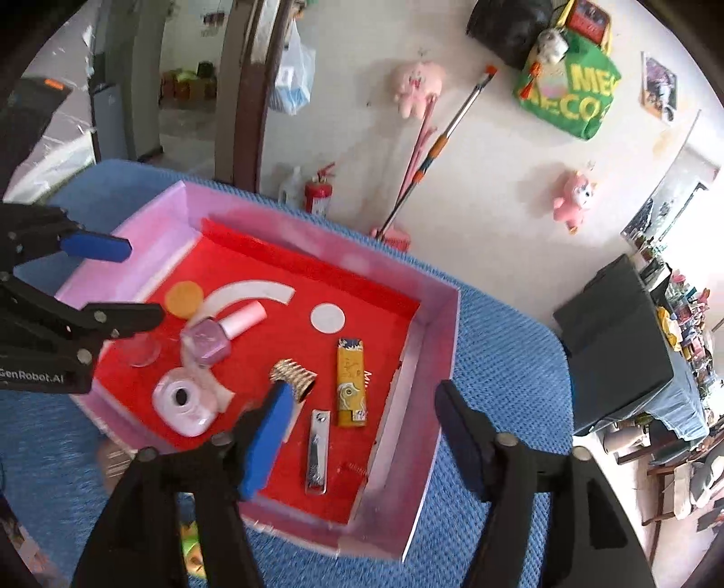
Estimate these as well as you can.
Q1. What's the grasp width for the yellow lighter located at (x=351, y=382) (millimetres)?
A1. 23 mm

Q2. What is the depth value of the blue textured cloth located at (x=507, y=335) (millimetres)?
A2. 319 mm

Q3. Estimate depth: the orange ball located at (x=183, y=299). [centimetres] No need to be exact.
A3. 21 cm

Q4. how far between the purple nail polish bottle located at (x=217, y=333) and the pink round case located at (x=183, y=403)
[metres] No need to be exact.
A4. 0.06 m

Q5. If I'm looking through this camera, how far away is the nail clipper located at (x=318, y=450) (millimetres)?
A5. 182 mm

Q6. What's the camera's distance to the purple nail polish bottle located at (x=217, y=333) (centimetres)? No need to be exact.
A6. 20 cm

